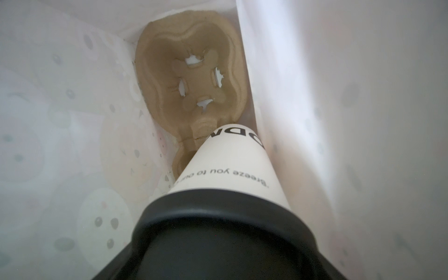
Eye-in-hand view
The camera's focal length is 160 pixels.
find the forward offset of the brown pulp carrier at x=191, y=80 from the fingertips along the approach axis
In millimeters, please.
Around 141 millimeters forward.
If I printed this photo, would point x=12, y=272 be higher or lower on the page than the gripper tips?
Point x=12, y=272 is lower in the photo.
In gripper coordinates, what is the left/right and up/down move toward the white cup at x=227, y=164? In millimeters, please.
It's 4 millimeters right and 42 millimeters up.
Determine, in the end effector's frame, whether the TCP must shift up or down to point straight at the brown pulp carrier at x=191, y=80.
The gripper should go up.
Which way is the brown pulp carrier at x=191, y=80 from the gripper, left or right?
Looks like left.
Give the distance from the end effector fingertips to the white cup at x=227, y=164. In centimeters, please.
Looks like 4.3 centimeters.
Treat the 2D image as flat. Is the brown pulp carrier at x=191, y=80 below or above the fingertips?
The brown pulp carrier at x=191, y=80 appears above the fingertips in the 2D image.
